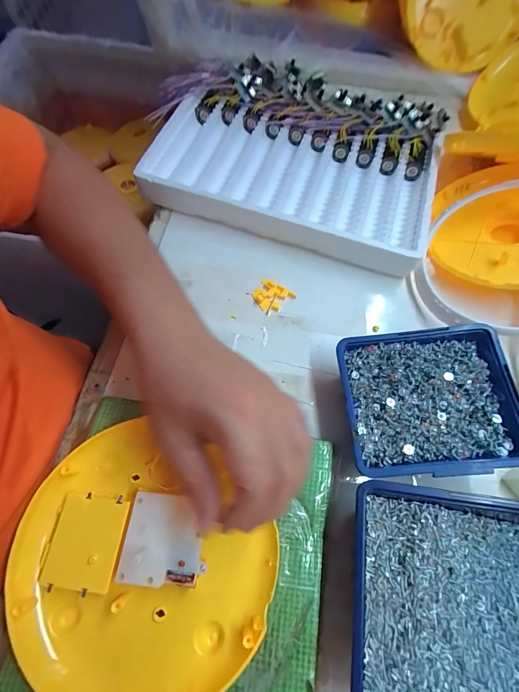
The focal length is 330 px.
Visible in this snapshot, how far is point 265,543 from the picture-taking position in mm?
247

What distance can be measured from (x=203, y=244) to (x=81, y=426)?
9.36 inches

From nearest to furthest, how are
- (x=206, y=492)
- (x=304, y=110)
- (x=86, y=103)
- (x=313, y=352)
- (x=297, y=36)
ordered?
1. (x=206, y=492)
2. (x=313, y=352)
3. (x=304, y=110)
4. (x=297, y=36)
5. (x=86, y=103)

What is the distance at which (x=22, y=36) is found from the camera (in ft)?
2.666

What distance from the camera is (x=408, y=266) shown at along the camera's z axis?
0.360 metres

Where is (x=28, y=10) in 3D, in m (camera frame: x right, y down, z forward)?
(-1.013, -1.466, 1.428)

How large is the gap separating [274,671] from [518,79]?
2.482ft

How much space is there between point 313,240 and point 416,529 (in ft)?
0.953

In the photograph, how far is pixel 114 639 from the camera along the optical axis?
22.4cm

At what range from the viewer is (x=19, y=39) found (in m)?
0.820

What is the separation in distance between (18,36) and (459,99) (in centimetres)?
104.1

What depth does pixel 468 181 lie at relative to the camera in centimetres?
41.7

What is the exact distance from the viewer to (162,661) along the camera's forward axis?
219 millimetres

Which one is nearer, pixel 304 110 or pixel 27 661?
pixel 27 661

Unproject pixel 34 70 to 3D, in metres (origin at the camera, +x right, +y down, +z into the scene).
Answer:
(-0.594, -0.729, 0.862)

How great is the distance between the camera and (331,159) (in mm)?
451

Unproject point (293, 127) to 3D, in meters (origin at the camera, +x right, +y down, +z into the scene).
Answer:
(0.046, -0.294, 0.440)

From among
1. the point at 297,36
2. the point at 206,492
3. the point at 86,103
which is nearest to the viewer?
the point at 206,492

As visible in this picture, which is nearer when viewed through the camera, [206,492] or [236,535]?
[206,492]

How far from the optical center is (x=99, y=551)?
0.757ft

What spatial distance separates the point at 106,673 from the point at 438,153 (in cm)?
61.6

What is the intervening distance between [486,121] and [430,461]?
19.77 inches
